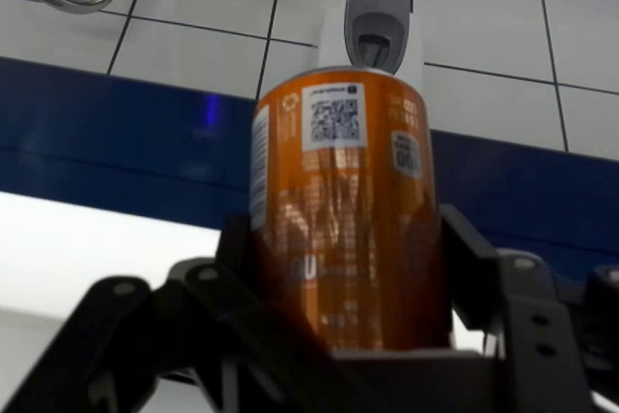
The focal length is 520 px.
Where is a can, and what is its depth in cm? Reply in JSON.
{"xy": [344, 192], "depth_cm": 13.6}
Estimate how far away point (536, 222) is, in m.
0.240
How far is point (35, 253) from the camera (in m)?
0.300
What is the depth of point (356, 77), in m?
0.151
